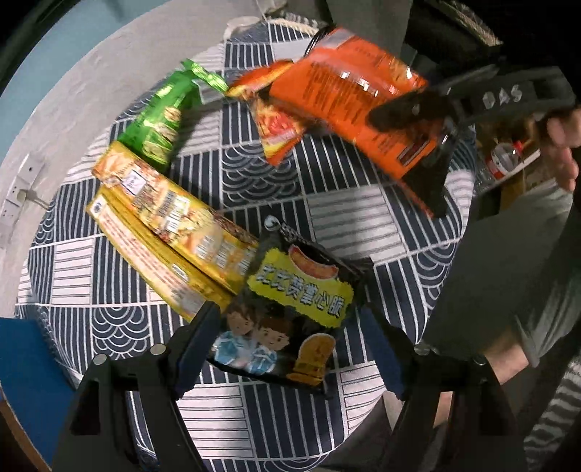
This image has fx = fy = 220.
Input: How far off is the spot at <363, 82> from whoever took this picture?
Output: roughly 10.9 centimeters
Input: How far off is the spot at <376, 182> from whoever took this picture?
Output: roughly 19.2 centimeters
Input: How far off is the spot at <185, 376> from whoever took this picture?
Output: roughly 6.4 centimeters
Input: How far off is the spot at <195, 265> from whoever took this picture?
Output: roughly 14.4 centimeters
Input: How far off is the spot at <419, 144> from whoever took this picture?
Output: roughly 11.7 centimeters
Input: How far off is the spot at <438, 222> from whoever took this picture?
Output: roughly 16.3 centimeters
